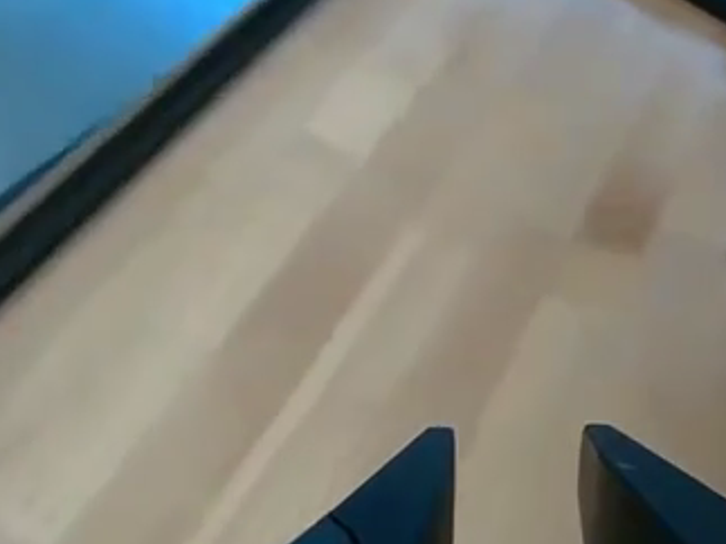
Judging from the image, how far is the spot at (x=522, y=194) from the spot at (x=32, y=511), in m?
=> Around 0.341 meters.
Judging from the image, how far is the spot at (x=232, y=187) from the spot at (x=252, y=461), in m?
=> Around 0.173 meters.
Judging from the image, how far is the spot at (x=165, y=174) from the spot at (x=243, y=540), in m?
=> Around 0.224 meters.
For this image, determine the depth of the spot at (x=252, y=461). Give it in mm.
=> Around 369 millimeters.
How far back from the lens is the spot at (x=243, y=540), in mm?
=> 347 millimeters from the camera.
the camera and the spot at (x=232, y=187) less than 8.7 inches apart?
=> no
